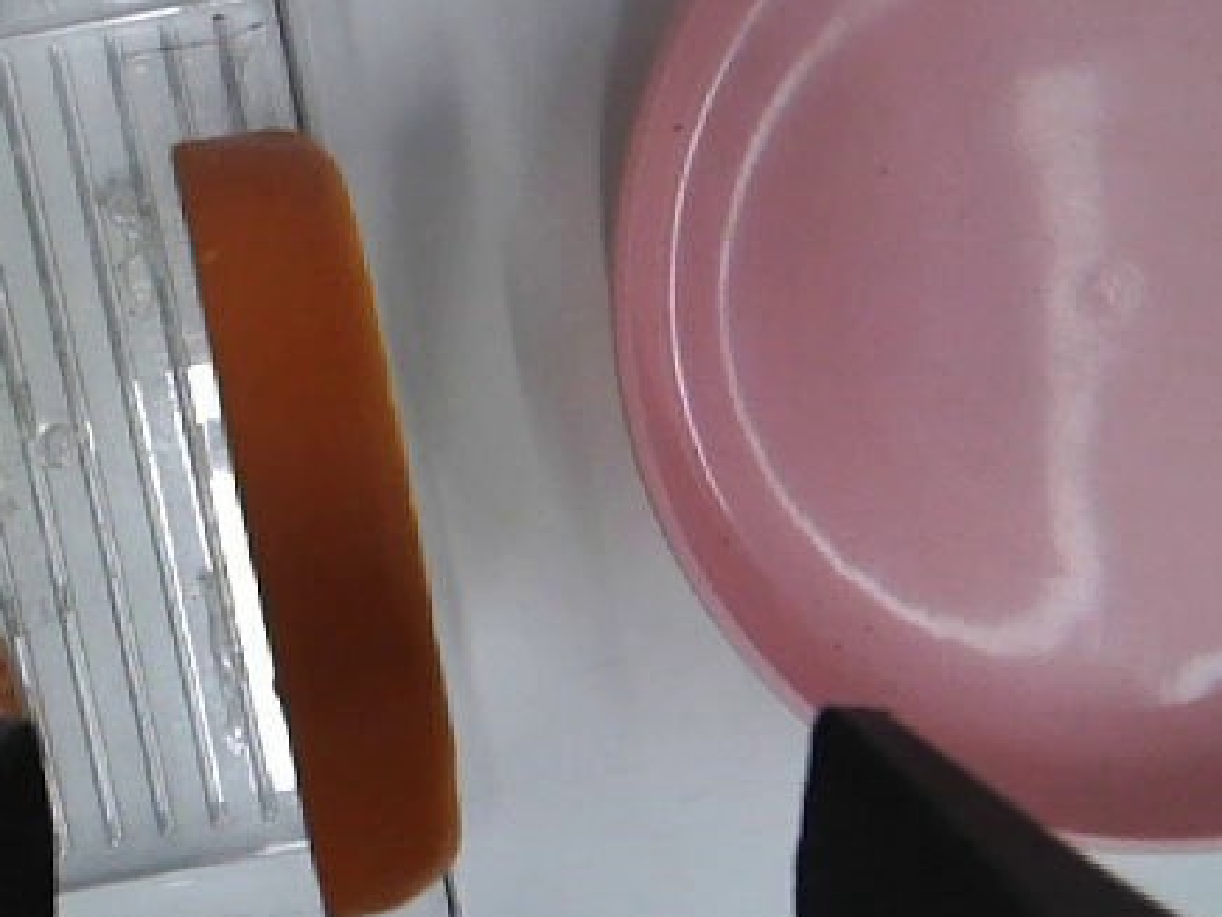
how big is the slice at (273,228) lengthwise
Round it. 4in
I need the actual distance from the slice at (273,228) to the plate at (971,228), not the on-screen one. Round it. 7in
